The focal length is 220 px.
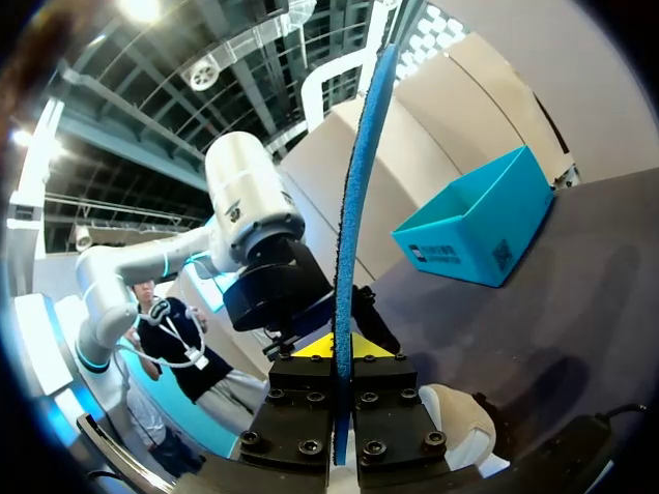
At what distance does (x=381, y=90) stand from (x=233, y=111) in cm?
593.1

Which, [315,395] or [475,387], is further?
[475,387]

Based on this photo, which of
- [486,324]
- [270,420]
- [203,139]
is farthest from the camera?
[203,139]

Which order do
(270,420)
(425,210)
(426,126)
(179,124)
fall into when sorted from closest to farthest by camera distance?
(270,420), (425,210), (426,126), (179,124)

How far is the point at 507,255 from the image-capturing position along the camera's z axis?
0.905ft

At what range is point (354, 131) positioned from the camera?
154.2 centimetres

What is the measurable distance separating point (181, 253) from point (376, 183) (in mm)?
1462

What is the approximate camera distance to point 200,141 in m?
4.408

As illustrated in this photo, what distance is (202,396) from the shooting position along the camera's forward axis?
796 millimetres

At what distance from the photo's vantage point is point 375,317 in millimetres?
182

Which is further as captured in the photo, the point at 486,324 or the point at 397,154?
the point at 397,154

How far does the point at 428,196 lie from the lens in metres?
1.586

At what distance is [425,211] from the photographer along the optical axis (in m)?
0.640

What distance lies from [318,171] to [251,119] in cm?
470.7

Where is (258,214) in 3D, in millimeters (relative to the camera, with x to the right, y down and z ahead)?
(-70, -32, 205)

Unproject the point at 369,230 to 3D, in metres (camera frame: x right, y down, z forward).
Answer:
(0.334, -0.140, 1.808)

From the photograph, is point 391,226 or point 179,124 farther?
point 179,124

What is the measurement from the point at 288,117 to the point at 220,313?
5826 mm

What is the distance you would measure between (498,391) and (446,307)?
23.2cm

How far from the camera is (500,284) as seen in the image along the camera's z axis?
0.909ft

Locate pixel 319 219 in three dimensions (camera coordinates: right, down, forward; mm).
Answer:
(-88, -248, 1929)

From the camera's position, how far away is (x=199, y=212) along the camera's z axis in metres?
6.214

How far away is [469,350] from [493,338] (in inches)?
1.51
